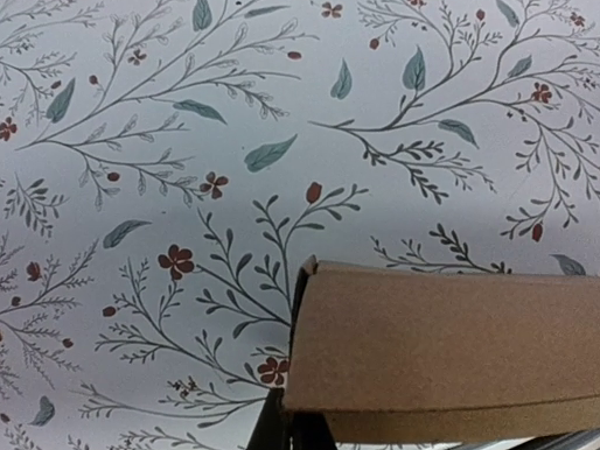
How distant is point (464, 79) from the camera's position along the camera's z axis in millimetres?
217

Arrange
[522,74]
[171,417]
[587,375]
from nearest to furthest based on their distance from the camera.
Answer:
[587,375] → [171,417] → [522,74]

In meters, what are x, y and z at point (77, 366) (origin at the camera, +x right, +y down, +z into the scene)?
(-0.129, 0.085, 0.199)

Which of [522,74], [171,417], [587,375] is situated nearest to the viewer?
[587,375]

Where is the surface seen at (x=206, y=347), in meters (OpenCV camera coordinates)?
(-0.049, 0.066, 0.200)

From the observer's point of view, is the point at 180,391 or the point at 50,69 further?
the point at 50,69

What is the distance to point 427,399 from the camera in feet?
0.253

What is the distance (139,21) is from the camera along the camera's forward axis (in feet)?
0.748

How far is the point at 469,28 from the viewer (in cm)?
22.2

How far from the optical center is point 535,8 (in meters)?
0.224

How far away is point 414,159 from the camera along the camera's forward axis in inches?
8.31

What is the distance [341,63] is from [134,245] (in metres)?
0.158

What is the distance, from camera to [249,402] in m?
0.195

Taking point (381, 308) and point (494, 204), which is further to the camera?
point (494, 204)

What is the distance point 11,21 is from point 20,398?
286mm

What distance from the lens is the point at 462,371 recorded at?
84mm

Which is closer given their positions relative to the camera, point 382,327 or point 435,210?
point 382,327

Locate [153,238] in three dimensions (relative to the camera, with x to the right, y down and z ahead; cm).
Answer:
(-8.0, 0.8, 20.9)

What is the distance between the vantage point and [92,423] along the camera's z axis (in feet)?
0.638

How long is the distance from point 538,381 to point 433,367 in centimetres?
2.9

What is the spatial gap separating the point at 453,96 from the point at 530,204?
0.079m

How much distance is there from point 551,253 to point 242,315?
0.180 m

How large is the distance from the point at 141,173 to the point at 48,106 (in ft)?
0.304
